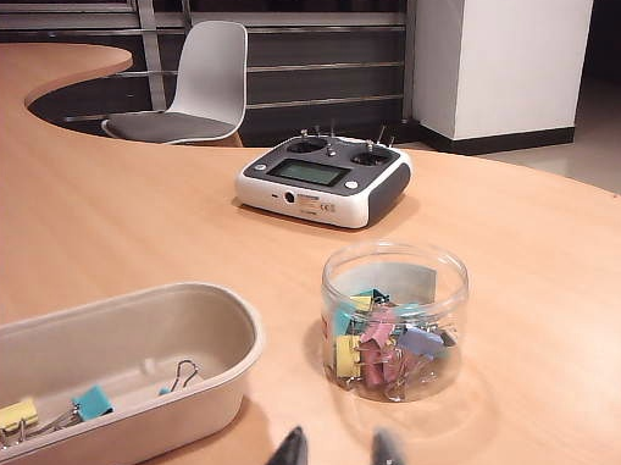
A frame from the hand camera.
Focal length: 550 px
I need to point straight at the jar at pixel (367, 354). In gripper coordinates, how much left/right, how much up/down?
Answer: left 0.3 inches, then down 6.6 inches
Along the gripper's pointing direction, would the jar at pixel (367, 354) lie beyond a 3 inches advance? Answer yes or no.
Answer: yes
